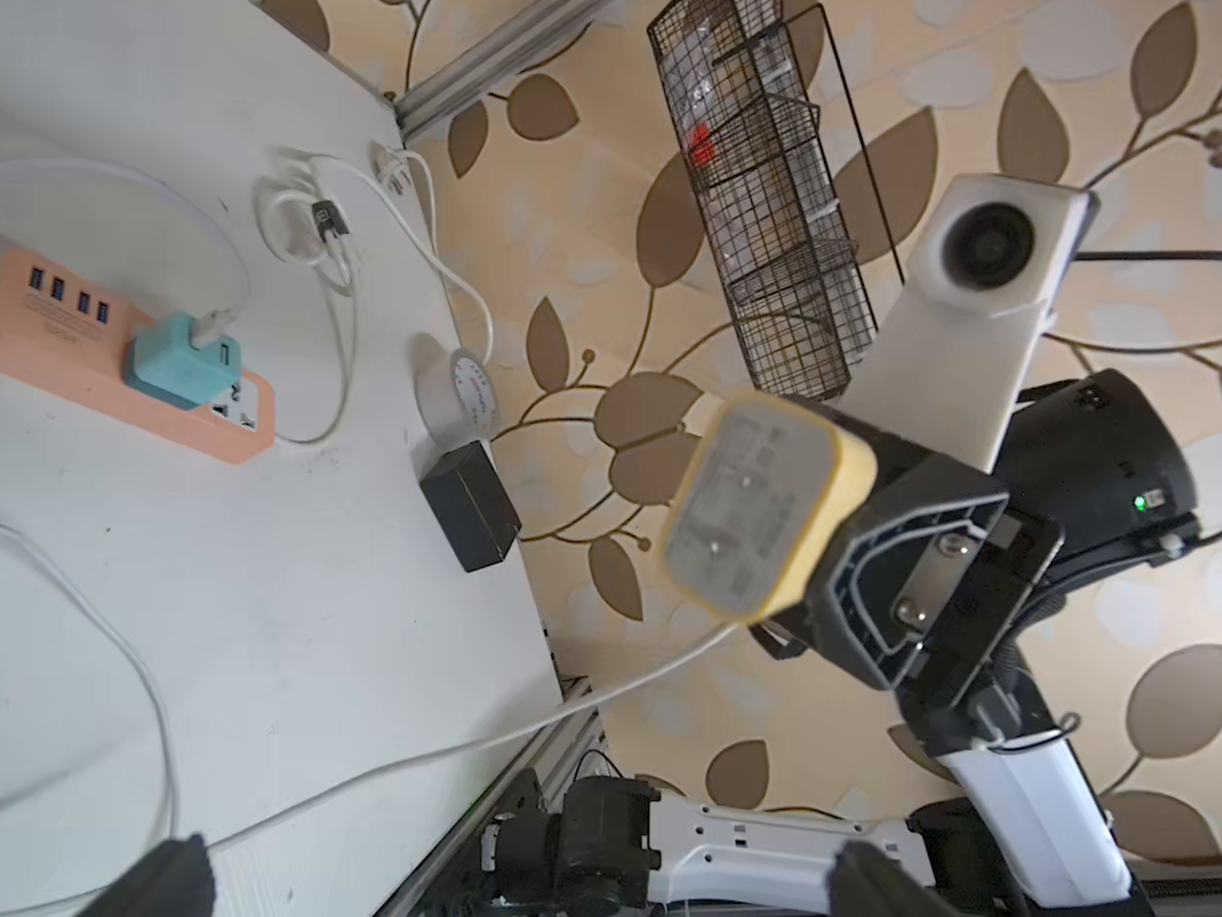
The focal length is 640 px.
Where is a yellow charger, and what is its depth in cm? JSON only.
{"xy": [777, 481], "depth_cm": 14.9}
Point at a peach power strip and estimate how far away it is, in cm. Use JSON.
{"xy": [48, 327], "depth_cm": 30.6}
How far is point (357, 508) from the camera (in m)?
0.521
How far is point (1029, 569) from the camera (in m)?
0.203
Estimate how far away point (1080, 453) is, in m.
0.246
